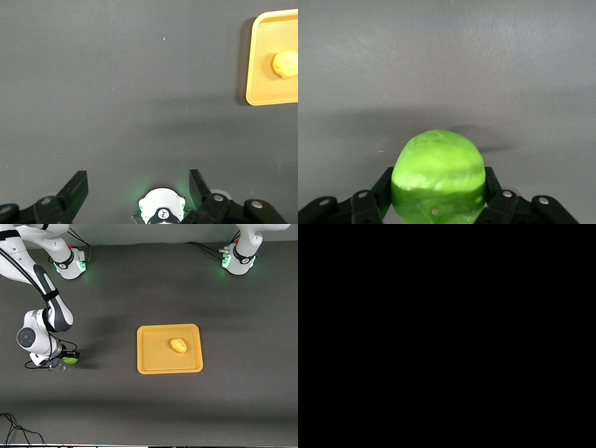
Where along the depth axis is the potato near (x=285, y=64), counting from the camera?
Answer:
~50 centimetres
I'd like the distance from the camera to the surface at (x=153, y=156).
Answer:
~66 centimetres
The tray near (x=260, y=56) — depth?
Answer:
~54 centimetres
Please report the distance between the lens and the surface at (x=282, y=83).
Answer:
~56 centimetres
